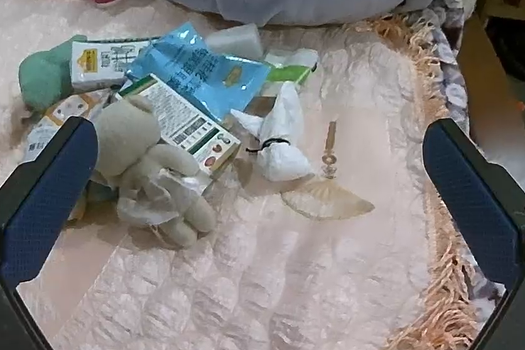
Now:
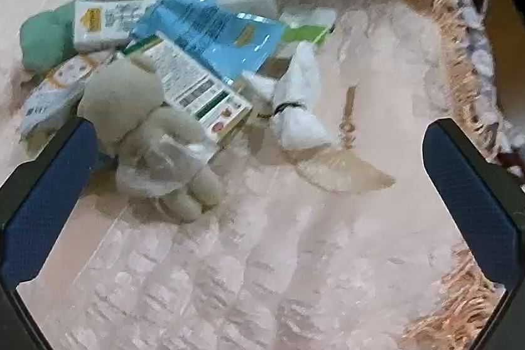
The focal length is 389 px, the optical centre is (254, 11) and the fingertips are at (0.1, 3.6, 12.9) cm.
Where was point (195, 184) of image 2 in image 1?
[190, 213]
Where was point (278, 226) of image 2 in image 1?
[267, 250]
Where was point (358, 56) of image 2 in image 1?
[338, 93]
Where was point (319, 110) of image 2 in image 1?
[303, 144]
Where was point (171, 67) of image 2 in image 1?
[165, 106]
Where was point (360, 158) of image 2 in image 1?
[342, 187]
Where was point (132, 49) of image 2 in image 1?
[128, 90]
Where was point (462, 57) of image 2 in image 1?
[436, 91]
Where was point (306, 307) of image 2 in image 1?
[295, 320]
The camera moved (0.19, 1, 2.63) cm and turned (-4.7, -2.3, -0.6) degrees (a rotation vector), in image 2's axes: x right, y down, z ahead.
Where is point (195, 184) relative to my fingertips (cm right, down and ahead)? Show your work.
Match in image 1: (190, 213)
Lens distortion: too large to triangulate
Depth ~ 23.2 cm
Right of the camera ~ -3.8 cm
Down from the camera ~ 11.1 cm
Offset = (right, down, depth) - fingertips = (-3.8, 11.1, 23.2) - (0.1, 3.6, 12.9) = (-3.9, 7.5, 10.3) cm
Would closing now pinch that exact spot? no
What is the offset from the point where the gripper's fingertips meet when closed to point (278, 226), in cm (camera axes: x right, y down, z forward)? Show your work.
Match in image 1: (267, 250)
Lens distortion: too large to triangulate
Depth ~ 22.1 cm
Right of the camera ~ 1.5 cm
Down from the camera ~ 13.7 cm
Offset = (right, down, depth) - fingertips = (1.5, 13.7, 22.1) - (0.1, 3.6, 12.9) = (1.4, 10.1, 9.2) cm
Would closing now pinch that exact spot? no
